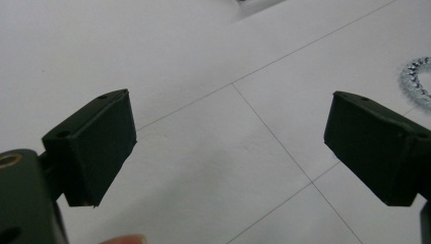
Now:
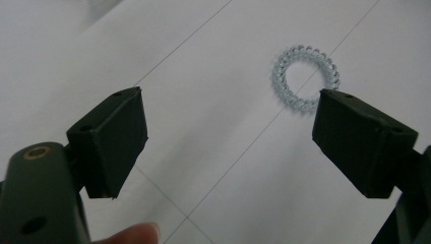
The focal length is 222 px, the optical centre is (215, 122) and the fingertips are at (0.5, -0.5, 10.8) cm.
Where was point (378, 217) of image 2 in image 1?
out of view
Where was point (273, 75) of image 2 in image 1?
[402, 78]
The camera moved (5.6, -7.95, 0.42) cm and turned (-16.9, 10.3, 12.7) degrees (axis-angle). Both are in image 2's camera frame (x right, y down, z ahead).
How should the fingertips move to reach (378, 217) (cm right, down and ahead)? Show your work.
Match in image 1: out of view, so can't triangulate
Depth by eye: about 15.9 cm
Right of the camera: about 11.8 cm
Down from the camera: about 6.9 cm
From the fingertips = (right, down, depth) - fingertips = (11.8, 6.9, 15.9) - (0.5, -0.5, 10.8) = (11.3, 7.4, 5.1) cm
Would closing now pinch that exact spot? no
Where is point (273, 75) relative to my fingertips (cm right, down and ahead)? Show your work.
Match in image 1: (402, 78)
Lens distortion: small
Corrected for the turn = (402, 78) rotated by (16.9, -10.3, -12.7) degrees = (340, -23)
Parallax in y = -23 - 75 = -98 px
Pixels from centre = -23 - 122 = -145 px
Depth = (focal length * move down - pixels from centre * move ahead) / parallax = (222 * (-7.95) - (-145) * 0.42) / (-98) = (-1764.9 - (-60.9)) / (-98) = -1704 / (-98) = 17.4 cm
Right of the camera = (x - centre x) * depth / focal length = (273 - 215) * 17.4 / 222 = 4.5 cm
Down from the camera = (y - centre y) * depth / focal length = (75 - 122) * 17.4 / 222 = -3.7 cm
From the fingertips = (right, down, depth) - fingertips = (4.5, -3.7, 17.4) - (0.5, -0.5, 10.8) = (4.0, -3.2, 6.6) cm
Would closing now pinch that exact spot? no
